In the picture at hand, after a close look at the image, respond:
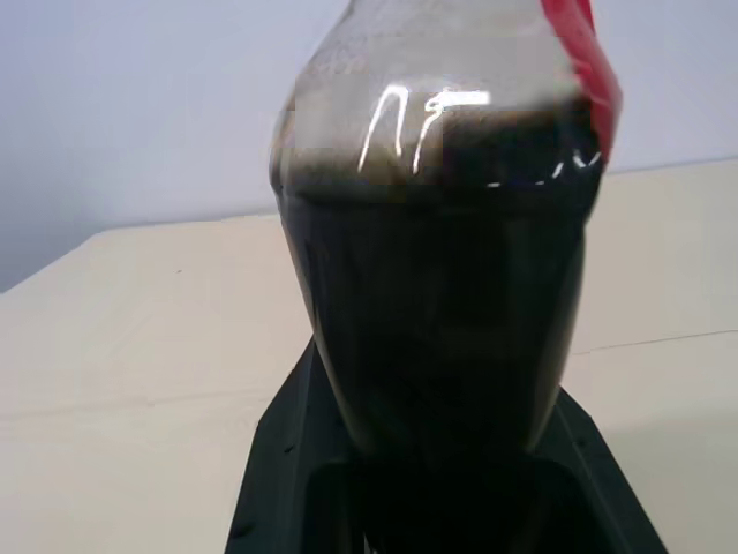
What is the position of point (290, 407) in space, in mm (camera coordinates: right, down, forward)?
(-11, 19, 67)

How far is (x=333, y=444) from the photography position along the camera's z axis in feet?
0.197

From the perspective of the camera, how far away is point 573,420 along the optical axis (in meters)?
0.070

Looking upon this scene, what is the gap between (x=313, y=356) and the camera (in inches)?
2.83

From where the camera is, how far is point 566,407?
0.235 ft

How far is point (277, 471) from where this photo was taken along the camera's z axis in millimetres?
57

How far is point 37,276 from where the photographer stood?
0.476 meters

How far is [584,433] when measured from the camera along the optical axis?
0.221ft

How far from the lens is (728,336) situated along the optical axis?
0.247 metres

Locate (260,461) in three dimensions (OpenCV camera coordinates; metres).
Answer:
(-0.014, 0.024, 0.060)

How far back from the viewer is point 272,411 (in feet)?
0.219
